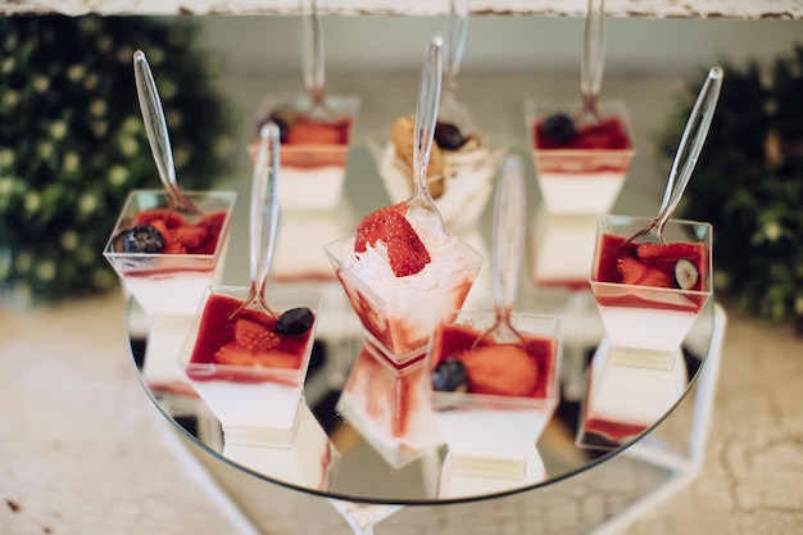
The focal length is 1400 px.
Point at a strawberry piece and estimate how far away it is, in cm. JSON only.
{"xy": [500, 370], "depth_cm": 51.2}
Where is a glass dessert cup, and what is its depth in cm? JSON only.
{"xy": [499, 404], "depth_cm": 50.1}
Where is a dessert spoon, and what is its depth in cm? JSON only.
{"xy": [425, 137], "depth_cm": 57.0}
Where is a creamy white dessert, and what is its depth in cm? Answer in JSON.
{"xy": [407, 293], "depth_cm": 54.4}
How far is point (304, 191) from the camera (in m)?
0.658
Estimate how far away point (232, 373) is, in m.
0.518
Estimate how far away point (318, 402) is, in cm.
56.1
